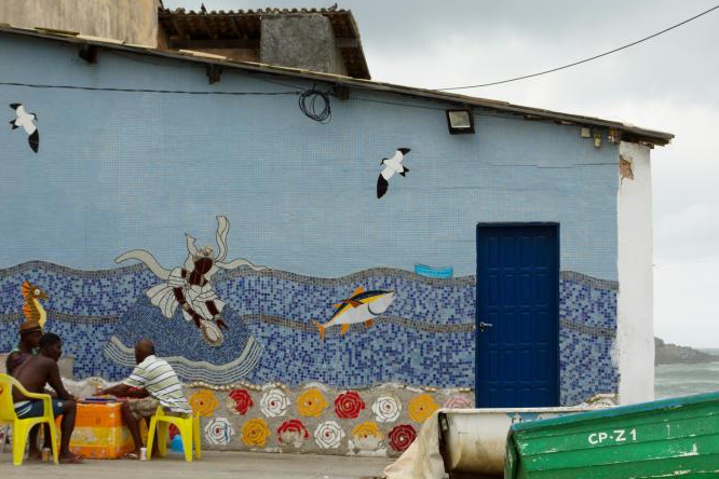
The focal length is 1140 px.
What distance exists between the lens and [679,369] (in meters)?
74.1

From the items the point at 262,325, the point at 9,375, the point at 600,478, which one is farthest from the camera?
the point at 262,325

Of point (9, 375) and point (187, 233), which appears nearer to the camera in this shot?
point (9, 375)

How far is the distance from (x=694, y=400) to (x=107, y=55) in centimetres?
903

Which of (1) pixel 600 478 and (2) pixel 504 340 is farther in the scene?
(2) pixel 504 340

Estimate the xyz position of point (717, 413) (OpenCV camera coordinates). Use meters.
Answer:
(1.90, 0.93, 6.05)

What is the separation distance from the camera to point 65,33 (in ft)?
42.5

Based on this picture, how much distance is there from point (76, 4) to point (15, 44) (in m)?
5.22

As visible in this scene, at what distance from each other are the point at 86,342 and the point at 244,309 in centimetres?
186

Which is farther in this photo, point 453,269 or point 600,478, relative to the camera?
point 453,269

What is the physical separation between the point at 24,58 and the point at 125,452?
4.80 meters

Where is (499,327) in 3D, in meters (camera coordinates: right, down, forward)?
(1.54, 0.97, 12.58)

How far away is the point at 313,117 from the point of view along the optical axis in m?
13.0

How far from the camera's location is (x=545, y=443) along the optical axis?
641 cm

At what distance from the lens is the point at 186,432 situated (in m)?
11.5

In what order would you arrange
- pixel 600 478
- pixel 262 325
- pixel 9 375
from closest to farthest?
pixel 600 478, pixel 9 375, pixel 262 325

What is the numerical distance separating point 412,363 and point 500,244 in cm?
163

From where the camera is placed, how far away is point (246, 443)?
12756mm

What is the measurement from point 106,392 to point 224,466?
54.8 inches

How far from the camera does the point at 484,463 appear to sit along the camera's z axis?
1013 cm

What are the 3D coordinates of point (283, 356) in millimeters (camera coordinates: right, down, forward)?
(-853, 1313, 12808)

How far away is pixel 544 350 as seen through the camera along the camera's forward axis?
12.5 metres

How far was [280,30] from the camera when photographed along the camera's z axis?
19178 mm
